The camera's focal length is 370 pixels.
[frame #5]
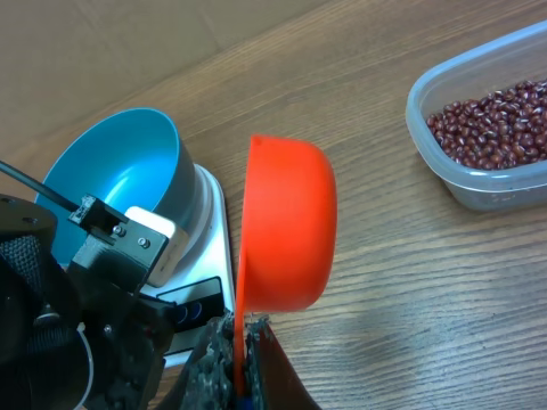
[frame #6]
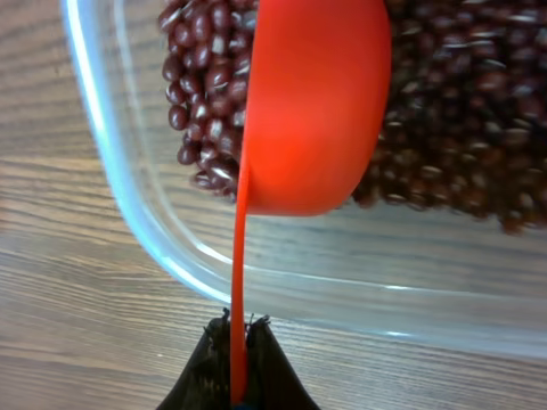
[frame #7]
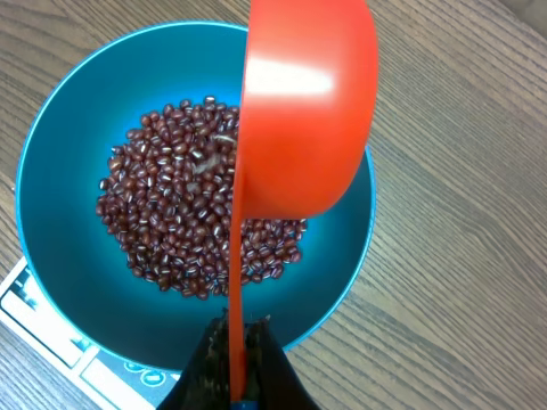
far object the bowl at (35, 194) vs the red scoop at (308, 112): the bowl
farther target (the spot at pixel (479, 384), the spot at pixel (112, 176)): the spot at pixel (479, 384)
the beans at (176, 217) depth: 21.1 centimetres
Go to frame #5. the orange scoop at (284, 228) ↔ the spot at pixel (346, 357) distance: 21.7 centimetres
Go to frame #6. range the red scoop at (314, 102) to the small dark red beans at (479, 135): 5.7 centimetres
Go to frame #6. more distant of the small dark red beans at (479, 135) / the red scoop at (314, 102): the small dark red beans
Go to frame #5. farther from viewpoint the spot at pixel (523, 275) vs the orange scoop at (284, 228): the spot at pixel (523, 275)
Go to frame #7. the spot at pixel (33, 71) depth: 26.6 centimetres
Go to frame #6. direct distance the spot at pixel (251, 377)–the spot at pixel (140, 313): 19.1 centimetres
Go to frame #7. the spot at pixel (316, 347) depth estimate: 26.6 centimetres
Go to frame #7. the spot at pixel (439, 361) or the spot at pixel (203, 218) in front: the spot at pixel (203, 218)
